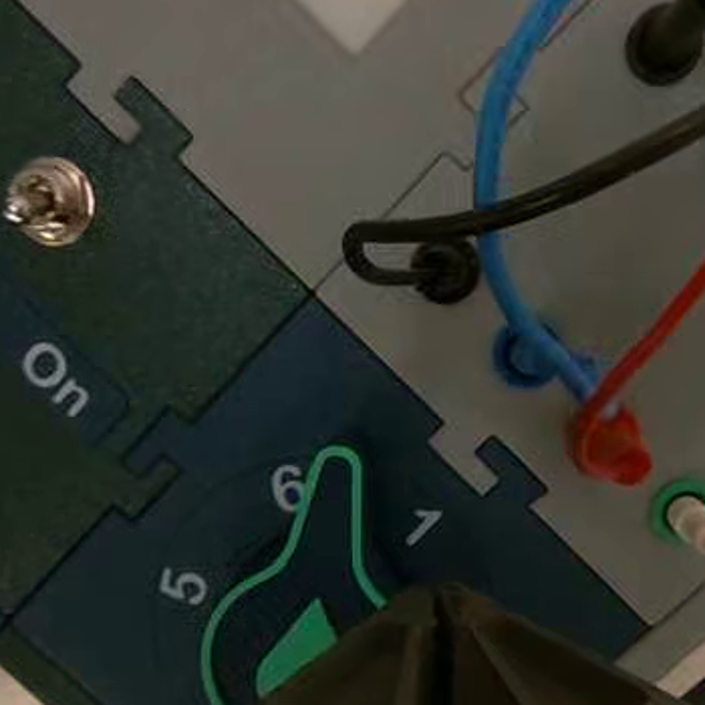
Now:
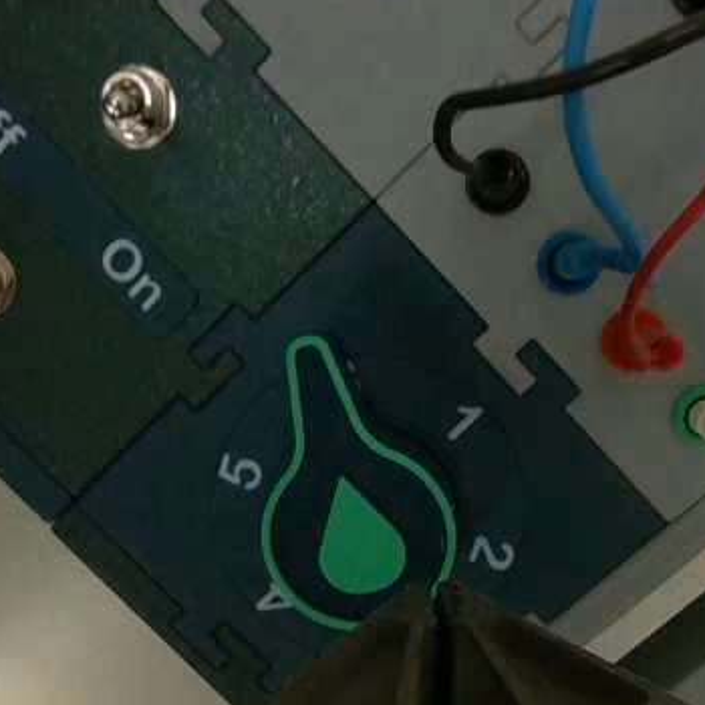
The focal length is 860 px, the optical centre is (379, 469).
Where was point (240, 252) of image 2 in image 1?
[170, 352]
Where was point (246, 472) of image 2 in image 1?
[190, 586]
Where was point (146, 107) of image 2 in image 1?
[58, 204]
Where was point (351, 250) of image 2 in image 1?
[290, 347]
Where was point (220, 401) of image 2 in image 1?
[157, 512]
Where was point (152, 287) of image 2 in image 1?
[77, 392]
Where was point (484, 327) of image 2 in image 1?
[439, 424]
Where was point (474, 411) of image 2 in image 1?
[433, 514]
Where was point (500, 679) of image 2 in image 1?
on the gripper
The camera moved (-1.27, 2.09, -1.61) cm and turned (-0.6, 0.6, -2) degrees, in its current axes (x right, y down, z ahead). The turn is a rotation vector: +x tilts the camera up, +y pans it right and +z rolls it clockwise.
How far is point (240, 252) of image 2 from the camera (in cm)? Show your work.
In image 1: (170, 352)
Lens distortion: small
With the camera's turn undone = (170, 352) rotated by (0.6, -0.6, 2) degrees = (165, 335)
Shift in y = 335 − 252 = 83 px
Pixels from centre = 335 − 469 = -134 px
Depth = (focal length × move down − pixels from centre × move ahead) ÷ shift = (860 × 2.09 − (-134) × (-1.61)) ÷ 83 = (1797.4 − 215.74) ÷ 83 = 1581.66 ÷ 83 = 19.1 cm
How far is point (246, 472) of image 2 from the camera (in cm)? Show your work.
In image 1: (190, 586)
Lens distortion: small
With the camera's turn undone = (190, 586) rotated by (0.6, -0.6, 2) degrees = (177, 570)
Shift in y = 570 − 472 = 98 px
Pixels from centre = 570 − 469 = 101 px
Depth = (focal length × move down − pixels from centre × move ahead) ÷ shift = (860 × 2.09 − 101 × (-1.61)) ÷ 98 = (1797.4 − (-162.61)) ÷ 98 = 1960.01 ÷ 98 = 20.0 cm
